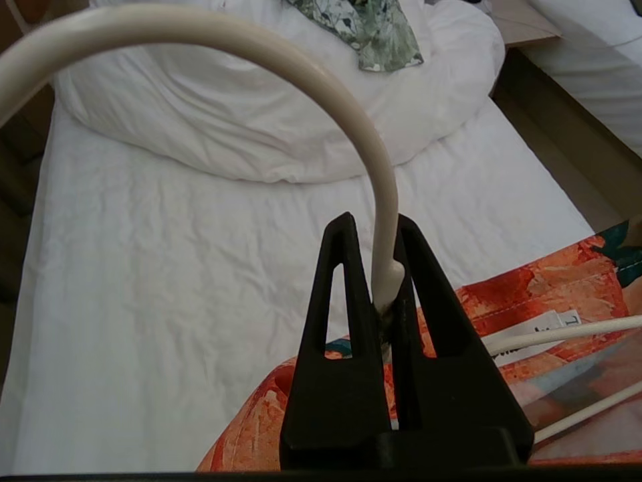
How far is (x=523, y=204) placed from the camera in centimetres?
96.3

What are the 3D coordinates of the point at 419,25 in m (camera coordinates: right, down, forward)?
(0.230, -0.502, 1.010)

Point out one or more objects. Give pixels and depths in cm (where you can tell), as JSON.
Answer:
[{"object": "hanger", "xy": [382, 200]}, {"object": "bunched duvet", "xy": [278, 113], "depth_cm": 91.6}]

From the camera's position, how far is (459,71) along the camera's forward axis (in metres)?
1.07

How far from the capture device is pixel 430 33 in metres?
1.04

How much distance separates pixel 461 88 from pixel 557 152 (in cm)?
115.2

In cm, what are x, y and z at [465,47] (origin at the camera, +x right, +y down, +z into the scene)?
(37.9, -50.5, 113.2)

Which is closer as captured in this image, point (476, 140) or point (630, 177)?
point (476, 140)

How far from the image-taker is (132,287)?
0.84 metres

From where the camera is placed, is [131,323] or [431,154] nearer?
[131,323]

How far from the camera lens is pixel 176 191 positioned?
1002mm

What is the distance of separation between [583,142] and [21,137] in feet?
7.65

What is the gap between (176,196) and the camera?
39.10 inches

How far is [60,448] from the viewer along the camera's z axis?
2.174 ft

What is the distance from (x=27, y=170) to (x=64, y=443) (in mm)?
1510

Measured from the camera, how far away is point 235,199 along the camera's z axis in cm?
98.6

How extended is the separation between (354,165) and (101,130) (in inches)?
24.93

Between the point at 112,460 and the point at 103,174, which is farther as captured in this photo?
the point at 103,174
